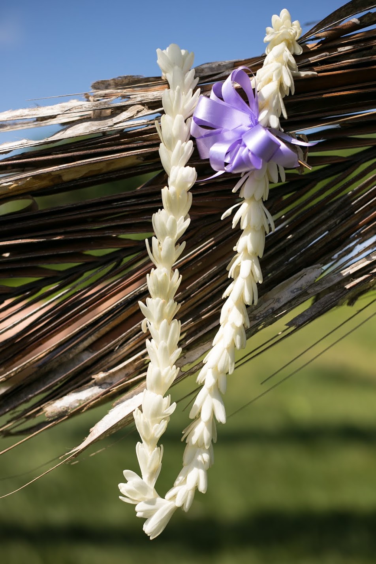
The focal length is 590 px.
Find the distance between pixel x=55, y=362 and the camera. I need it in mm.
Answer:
I'd estimate 665 mm.
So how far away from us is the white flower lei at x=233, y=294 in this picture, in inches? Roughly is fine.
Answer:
I'd estimate 21 in.
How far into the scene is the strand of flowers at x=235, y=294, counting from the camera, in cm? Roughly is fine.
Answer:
About 52 cm.
